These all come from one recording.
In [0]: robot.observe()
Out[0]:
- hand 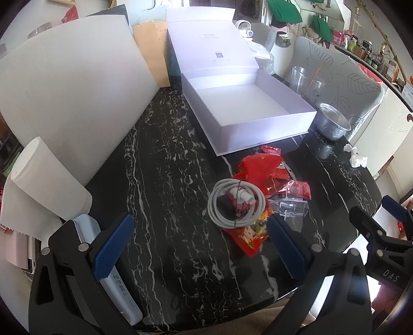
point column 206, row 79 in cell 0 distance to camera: 35.7cm
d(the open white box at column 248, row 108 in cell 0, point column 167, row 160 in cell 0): 21.4cm
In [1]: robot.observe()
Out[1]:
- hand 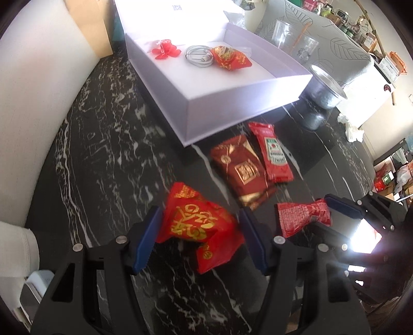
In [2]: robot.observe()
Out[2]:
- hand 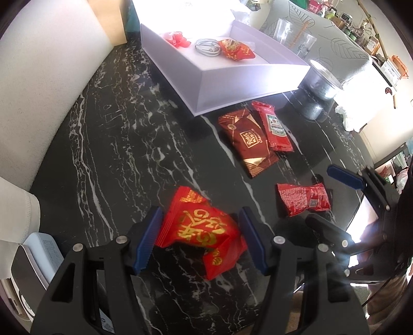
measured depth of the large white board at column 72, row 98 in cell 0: 15.2cm
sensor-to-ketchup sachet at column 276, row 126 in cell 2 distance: 16.4cm
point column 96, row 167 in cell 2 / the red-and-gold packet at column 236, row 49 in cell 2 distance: 26.7cm
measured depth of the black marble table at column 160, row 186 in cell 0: 21.8cm
